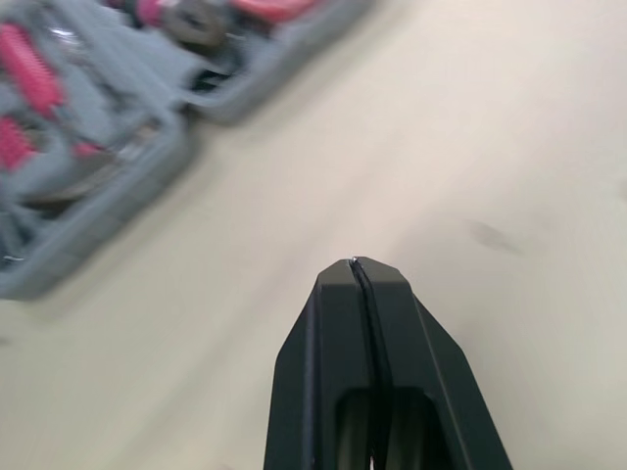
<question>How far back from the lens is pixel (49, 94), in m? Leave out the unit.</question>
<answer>0.209</answer>
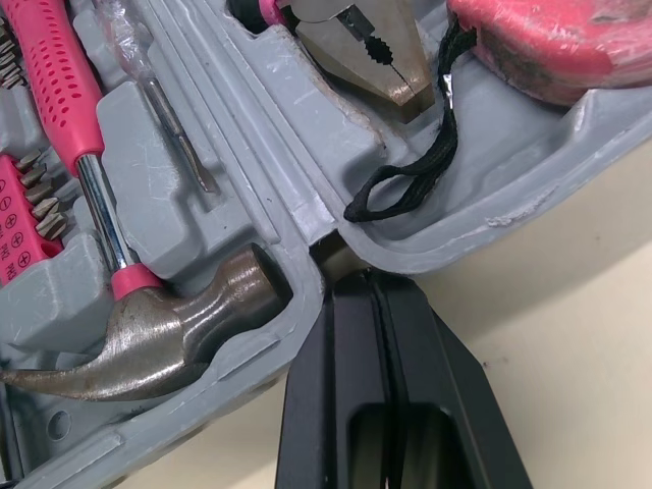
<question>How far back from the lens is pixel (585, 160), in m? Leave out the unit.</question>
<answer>0.075</answer>
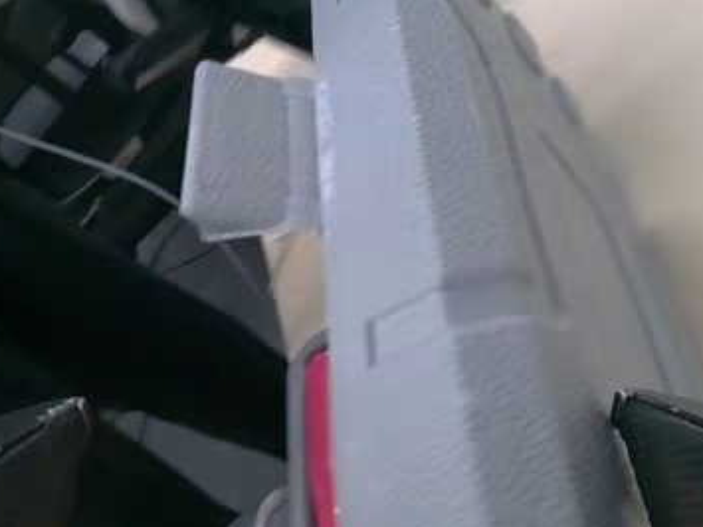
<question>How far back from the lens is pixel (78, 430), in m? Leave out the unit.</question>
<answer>0.092</answer>
